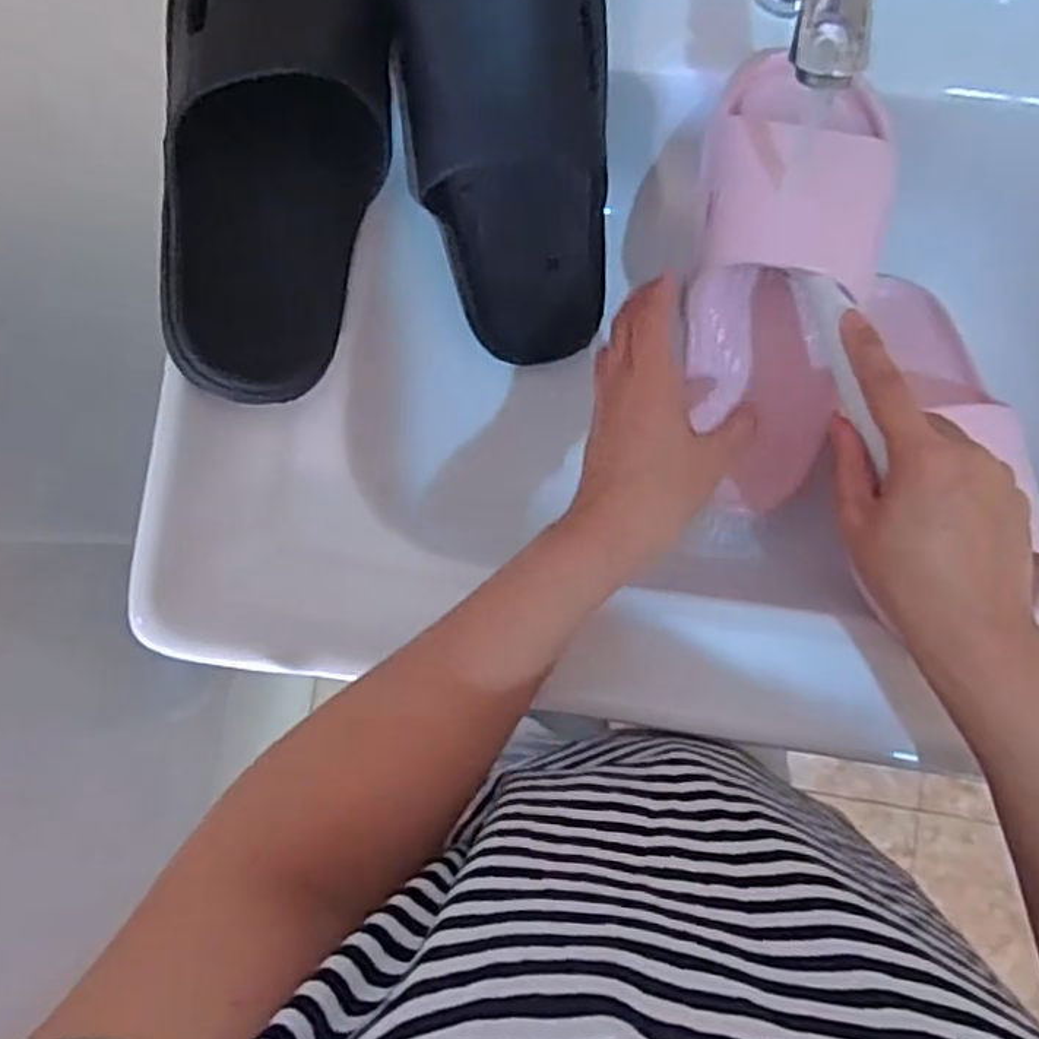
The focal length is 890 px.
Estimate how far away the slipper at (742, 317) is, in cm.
50.0
